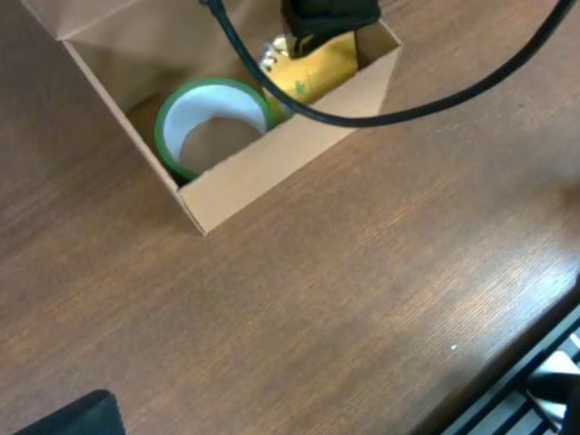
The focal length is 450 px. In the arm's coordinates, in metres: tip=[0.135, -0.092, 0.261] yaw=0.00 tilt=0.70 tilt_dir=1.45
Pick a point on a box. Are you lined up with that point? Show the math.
Box: at (144, 43)
Going straight down, the gripper lands at: (308, 374)
Error right in the picture ~ -0.137 m
Error up in the picture ~ 0.246 m
Picture right, in the arm's axes = (cos(yaw), sin(yaw)) = (cos(0.00), sin(0.00)) = (1.000, 0.000)
Picture up, in the arm's axes = (-sin(yaw), cos(yaw)) = (0.000, 1.000)
Move = error right * picture right + error up * picture up = -0.137 * (1.000, 0.000) + 0.246 * (0.000, 1.000) = (-0.137, 0.246) m
Target = tip + move = (0.135, -0.092) + (-0.137, 0.246) = (-0.002, 0.154) m
Length of the move = sqrt((-0.137)**2 + 0.246**2) = 0.282 m
Lined up (within 0.02 m)? 0.282 >= 0.02, so no
